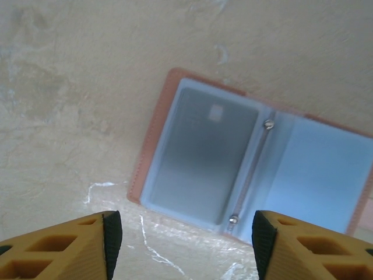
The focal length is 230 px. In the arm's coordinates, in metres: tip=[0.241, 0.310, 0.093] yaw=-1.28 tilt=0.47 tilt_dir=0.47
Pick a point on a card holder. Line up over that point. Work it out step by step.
Card holder: at (326, 169)
Going straight down, the gripper lands at: (196, 185)
Gap right in the picture: about 0.089 m
Gap up in the picture: about 0.013 m
Picture right, in the arm's axes = (cos(yaw), sin(yaw)) = (cos(-1.28), sin(-1.28)) = (0.287, -0.958)
Picture up, in the arm's axes = (-sin(yaw), cos(yaw)) = (0.958, 0.287)
Move = gap right * picture right + gap up * picture up = 0.089 * (0.287, -0.958) + 0.013 * (0.958, 0.287) = (0.038, -0.082) m
New position = tip + move = (0.241, 0.310) + (0.038, -0.082) = (0.279, 0.228) m
Distance to move = sqrt(0.038^2 + (-0.082)^2) = 0.090 m
Lined up before moving (within 0.02 m)? 0.090 >= 0.02, so no
